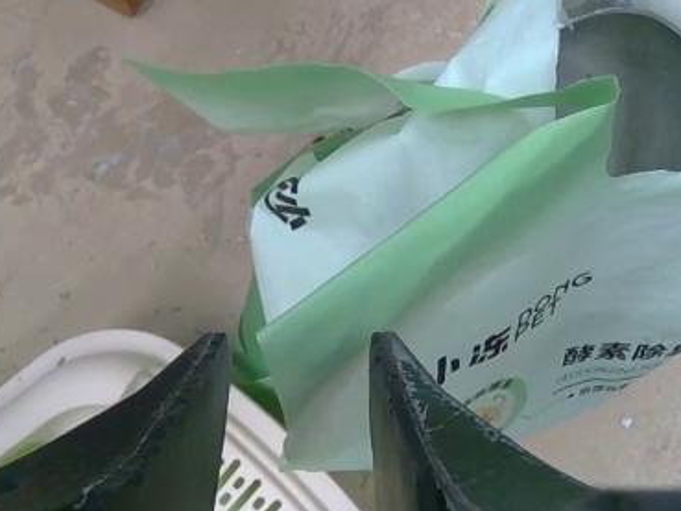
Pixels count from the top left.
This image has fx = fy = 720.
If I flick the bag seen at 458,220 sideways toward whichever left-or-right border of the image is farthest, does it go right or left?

left

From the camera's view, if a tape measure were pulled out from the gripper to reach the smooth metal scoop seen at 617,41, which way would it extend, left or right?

right

